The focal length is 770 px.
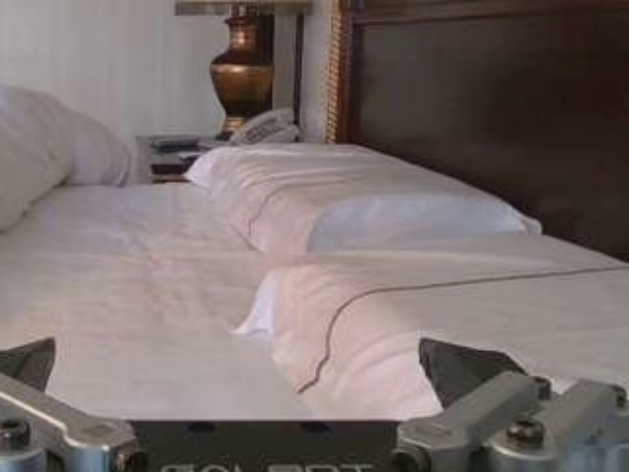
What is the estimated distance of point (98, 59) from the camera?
11.415 ft

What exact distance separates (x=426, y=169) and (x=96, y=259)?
64.8 centimetres

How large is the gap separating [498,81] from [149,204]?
0.734m

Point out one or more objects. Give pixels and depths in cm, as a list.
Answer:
- pillow (408,302): 73.8 cm

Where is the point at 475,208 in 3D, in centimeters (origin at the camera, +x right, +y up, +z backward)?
(24.2, 4.5, -122.6)

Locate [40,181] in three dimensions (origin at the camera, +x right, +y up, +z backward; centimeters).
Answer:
(-53.6, 10.6, -144.5)

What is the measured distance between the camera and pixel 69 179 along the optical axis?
5.488 feet

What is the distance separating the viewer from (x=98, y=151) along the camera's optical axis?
5.547 feet

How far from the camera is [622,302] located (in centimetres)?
76.1

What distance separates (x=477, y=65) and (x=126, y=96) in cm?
249.2

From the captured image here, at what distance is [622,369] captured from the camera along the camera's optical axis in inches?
23.81

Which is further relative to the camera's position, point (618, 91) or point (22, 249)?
point (22, 249)

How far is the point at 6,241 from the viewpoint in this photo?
127.4cm

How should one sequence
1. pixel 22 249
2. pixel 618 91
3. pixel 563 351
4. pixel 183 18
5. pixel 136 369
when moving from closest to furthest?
pixel 563 351 → pixel 136 369 → pixel 618 91 → pixel 22 249 → pixel 183 18

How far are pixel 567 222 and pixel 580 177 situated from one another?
74mm

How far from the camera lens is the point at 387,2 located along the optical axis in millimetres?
1742

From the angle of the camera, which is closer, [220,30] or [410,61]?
[410,61]

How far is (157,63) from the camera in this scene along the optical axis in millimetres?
3563
